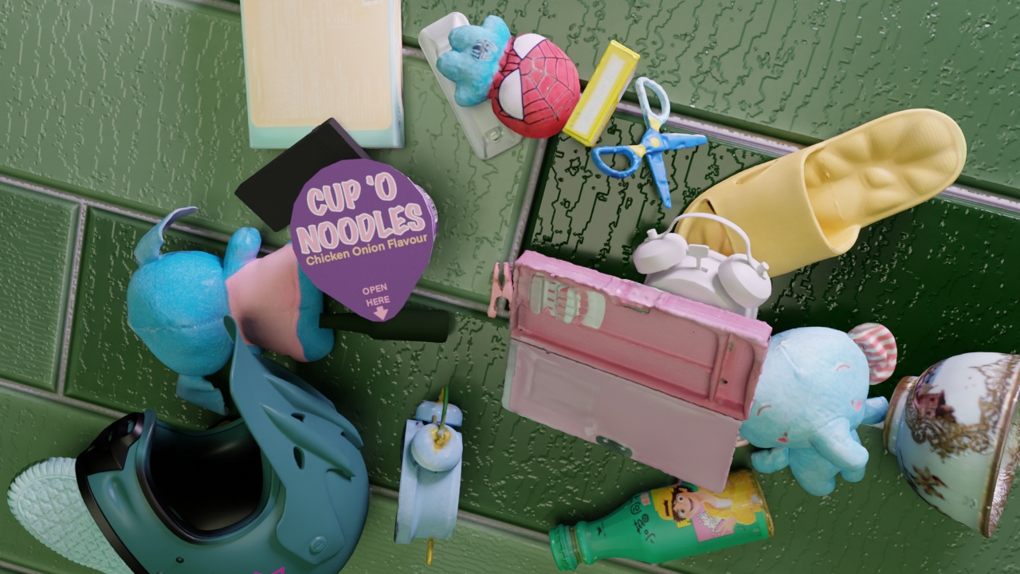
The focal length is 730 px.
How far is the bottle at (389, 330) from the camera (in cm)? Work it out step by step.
Opposite edges: (319, 320), (453, 326)
Physical size parallel to the image plane: about 13.0 cm
Size in the image = sqrt((453 - 319)^2 + (326 - 320)^2) = 134 px
Distance from the camera = focal length * physical size / size in the image = 730 * 13.0 / 134 = 70.8 cm
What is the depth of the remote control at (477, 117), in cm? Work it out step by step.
Opposite edges: (437, 20), (503, 152)
Physical size parallel to the image plane: about 13.7 cm
Size in the image = sqrt((503 - 437)^2 + (152 - 20)^2) = 148 px
Distance from the camera = focal length * physical size / size in the image = 730 * 13.7 / 148 = 67.6 cm
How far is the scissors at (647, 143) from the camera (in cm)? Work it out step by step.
Opposite edges: (659, 84), (607, 176)
Physical size parallel to the image plane: about 9.4 cm
Size in the image = sqrt((659 - 607)^2 + (176 - 84)^2) = 106 px
Distance from the camera = focal length * physical size / size in the image = 730 * 9.4 / 106 = 64.7 cm
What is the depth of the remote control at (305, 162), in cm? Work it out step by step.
Opposite edges: (254, 213), (350, 135)
Physical size parallel to the image plane: about 11.7 cm
Size in the image = sqrt((350 - 254)^2 + (213 - 135)^2) = 124 px
Distance from the camera = focal length * physical size / size in the image = 730 * 11.7 / 124 = 68.9 cm
